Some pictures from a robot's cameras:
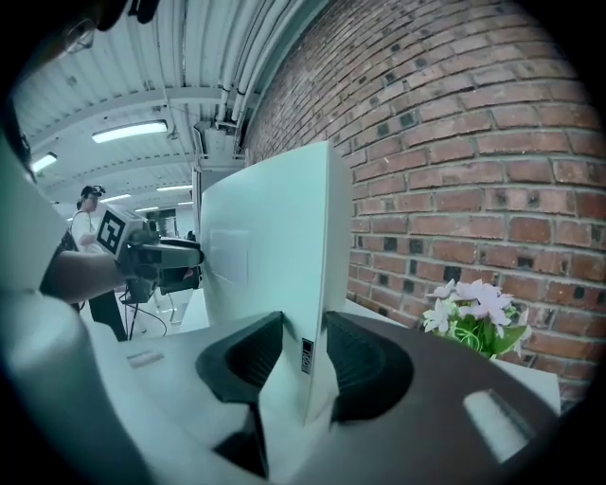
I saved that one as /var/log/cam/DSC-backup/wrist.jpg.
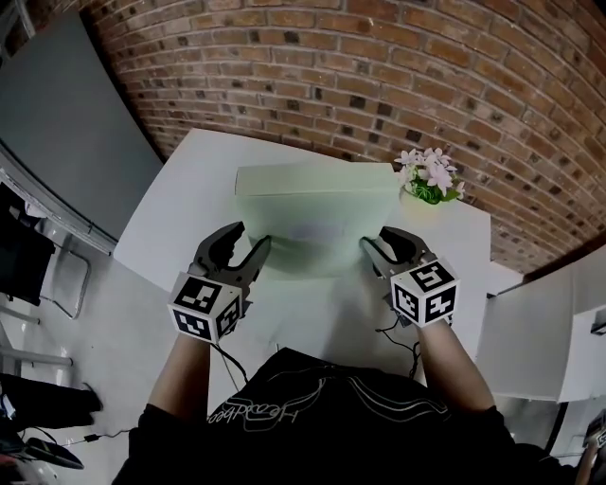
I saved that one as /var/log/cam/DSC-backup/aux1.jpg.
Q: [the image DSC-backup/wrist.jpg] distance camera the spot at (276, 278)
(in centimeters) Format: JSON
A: {"result_cm": 11.0}
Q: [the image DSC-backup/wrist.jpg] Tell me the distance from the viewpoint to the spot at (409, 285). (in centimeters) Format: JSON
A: {"result_cm": 34.6}
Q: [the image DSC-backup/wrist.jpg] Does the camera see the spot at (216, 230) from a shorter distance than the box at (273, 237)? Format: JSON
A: {"result": false}
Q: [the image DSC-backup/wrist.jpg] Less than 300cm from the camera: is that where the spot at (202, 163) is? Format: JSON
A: {"result": true}
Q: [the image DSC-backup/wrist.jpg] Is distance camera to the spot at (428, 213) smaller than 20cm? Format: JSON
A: {"result": false}
